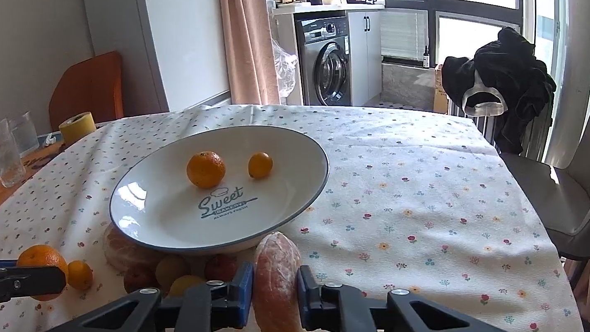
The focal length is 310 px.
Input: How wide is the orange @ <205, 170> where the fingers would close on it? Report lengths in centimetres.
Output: Maybe 3.9 centimetres.
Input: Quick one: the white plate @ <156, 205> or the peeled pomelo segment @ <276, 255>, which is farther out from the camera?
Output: I think the white plate.
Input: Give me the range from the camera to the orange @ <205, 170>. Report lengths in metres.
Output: I'd say 0.303 metres.
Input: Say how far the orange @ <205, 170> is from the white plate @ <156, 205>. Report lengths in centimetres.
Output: ~6.2 centimetres
